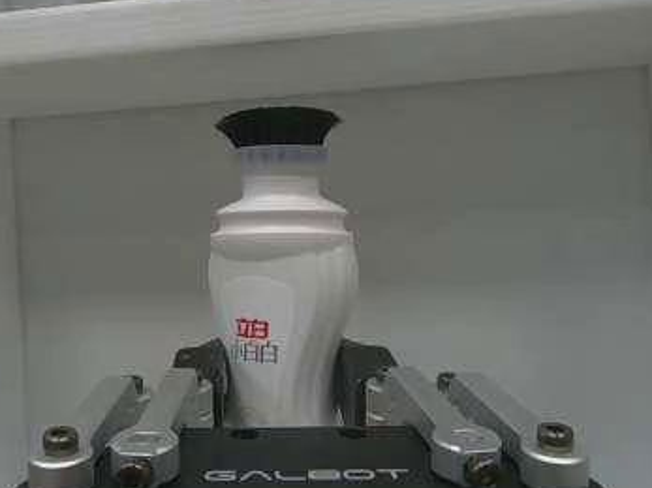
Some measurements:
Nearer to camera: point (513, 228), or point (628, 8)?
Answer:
Point (628, 8).
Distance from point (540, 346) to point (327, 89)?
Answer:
13.6 cm.
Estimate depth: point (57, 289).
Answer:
30.8 cm.
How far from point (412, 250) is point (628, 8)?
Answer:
12.7 cm.
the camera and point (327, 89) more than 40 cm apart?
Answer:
No.
